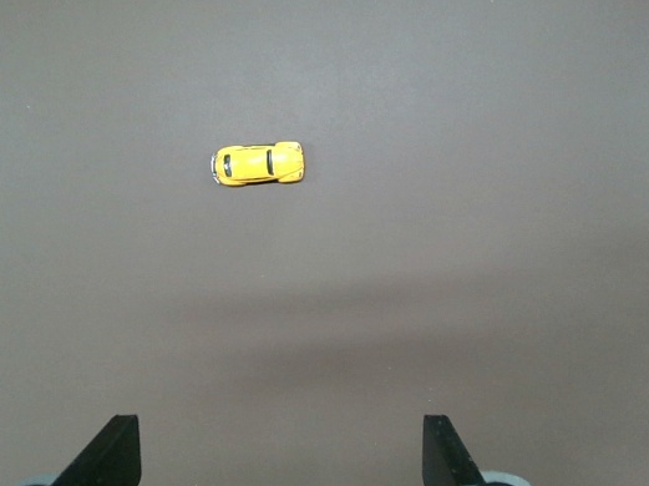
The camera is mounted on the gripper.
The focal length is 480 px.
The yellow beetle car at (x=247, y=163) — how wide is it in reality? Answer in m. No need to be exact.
About 0.04m across.

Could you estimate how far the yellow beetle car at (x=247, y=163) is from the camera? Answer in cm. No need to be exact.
Roughly 56cm from the viewpoint.

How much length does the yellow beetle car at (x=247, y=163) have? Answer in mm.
close to 109mm

